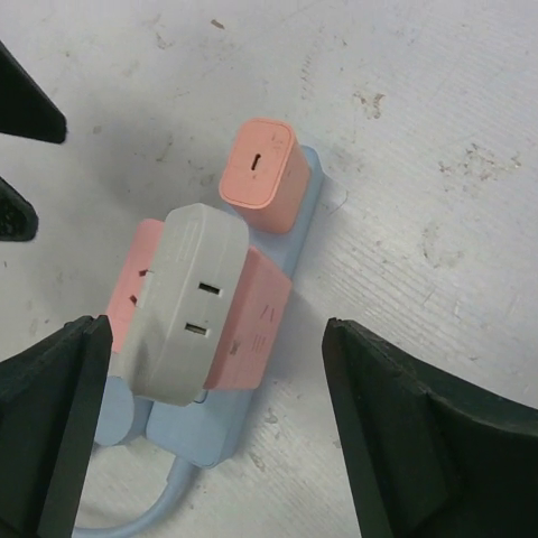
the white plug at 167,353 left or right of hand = Left
